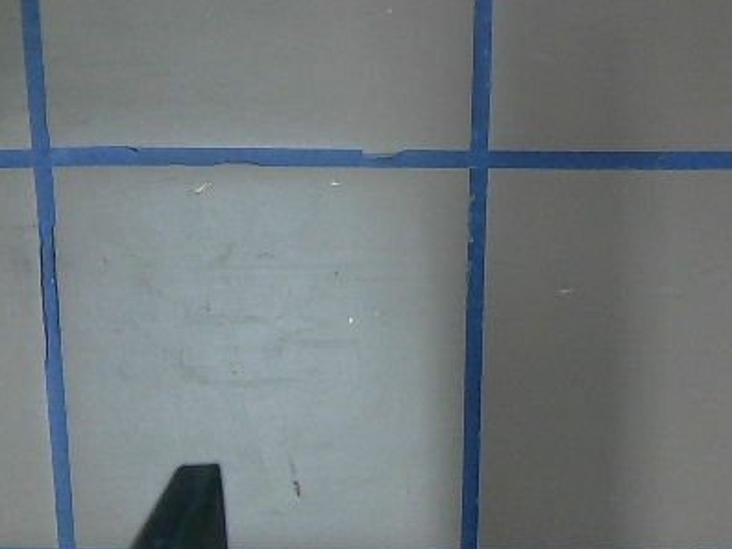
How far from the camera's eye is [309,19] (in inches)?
18.14

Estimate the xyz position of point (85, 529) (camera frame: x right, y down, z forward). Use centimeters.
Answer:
(-16.5, 15.1, 52.5)

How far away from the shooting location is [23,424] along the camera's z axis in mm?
514

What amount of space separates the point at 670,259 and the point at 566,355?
0.260ft

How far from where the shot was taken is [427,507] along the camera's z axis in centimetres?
51.1

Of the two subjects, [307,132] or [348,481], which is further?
[348,481]

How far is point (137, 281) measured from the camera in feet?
1.621

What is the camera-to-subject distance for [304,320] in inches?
19.41

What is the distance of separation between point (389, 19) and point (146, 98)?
13.7cm

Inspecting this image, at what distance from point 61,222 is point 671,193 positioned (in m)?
0.337

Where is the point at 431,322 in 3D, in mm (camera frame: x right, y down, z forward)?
(37, 27, 489)

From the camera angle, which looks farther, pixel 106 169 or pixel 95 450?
pixel 95 450

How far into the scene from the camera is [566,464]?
0.502 m

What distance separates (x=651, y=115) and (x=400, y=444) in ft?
0.766

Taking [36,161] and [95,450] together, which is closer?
[36,161]

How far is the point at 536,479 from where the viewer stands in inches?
19.86

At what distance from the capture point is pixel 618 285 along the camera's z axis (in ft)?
1.572

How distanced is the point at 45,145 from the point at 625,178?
317mm

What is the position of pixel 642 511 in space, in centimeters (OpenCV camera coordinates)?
(16.4, 14.1, 50.5)

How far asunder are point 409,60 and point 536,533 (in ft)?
0.933

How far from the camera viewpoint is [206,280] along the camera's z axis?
1.613ft
